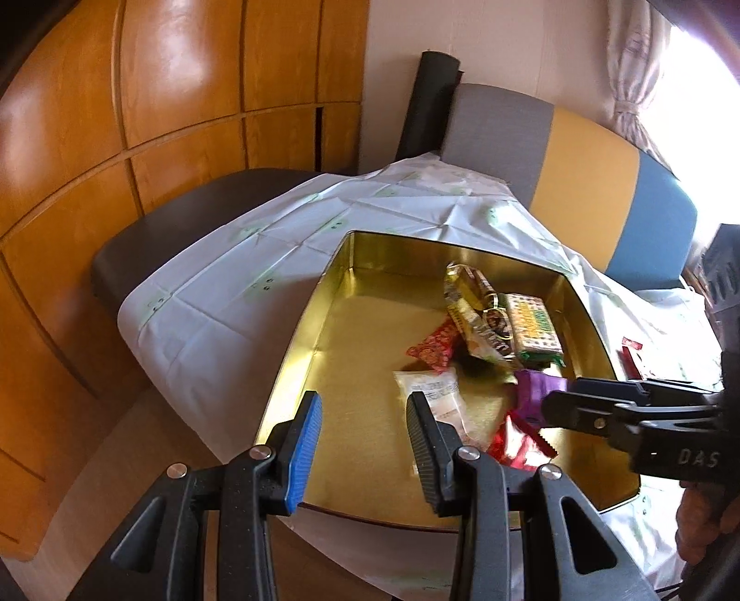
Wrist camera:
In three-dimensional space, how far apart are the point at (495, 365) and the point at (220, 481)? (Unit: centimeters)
24.3
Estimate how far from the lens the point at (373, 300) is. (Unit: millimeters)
301
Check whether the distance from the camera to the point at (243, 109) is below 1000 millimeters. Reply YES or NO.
YES.
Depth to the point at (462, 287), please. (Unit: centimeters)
25.6
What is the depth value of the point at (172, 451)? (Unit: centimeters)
66.7
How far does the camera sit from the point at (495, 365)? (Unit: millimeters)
244
